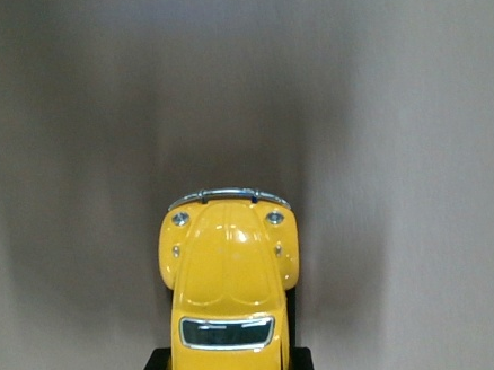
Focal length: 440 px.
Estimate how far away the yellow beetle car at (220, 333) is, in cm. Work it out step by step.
True size ≈ 3.5 cm
Endpoints: (171, 333), (289, 333)
Apparent size = 289 − 171 = 118 px
Distance from the camera = focal length × true size / apparent size = 440 × 3.5 / 118 = 13.1 cm
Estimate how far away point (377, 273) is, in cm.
16.0
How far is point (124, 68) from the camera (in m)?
0.147
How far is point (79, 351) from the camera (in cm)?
16.8
